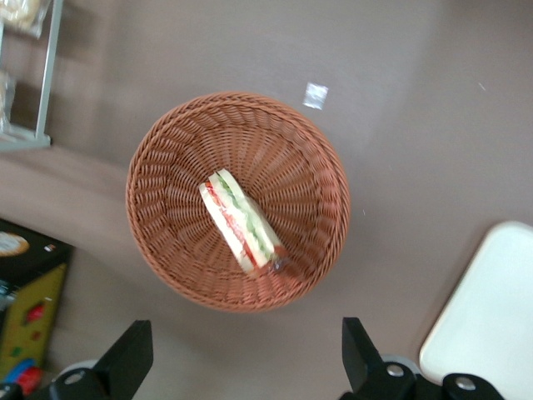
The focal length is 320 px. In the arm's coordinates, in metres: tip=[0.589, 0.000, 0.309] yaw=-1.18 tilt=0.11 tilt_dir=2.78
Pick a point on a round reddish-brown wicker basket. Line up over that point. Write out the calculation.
Round reddish-brown wicker basket: pixel (284, 162)
Spot straight below the gripper: (274, 190)
Offset right in the image: about 0.013 m
Offset up in the image: about 0.038 m
Image right, in the arm's axes = (cos(yaw), sin(yaw)) = (cos(-1.18), sin(-1.18)) = (0.381, -0.925)
Image up, in the arm's axes = (-sin(yaw), cos(yaw)) = (0.925, 0.381)
Move = offset right * image right + offset up * image up = 0.013 * (0.381, -0.925) + 0.038 * (0.925, 0.381) = (0.040, 0.002) m
New position = tip + move = (0.589, 0.000) + (0.040, 0.002) = (0.629, 0.002) m
Length of the move = sqrt(0.040^2 + 0.002^2) = 0.040 m
Lined up before the move (within 0.02 m)? 0.040 >= 0.02, so no
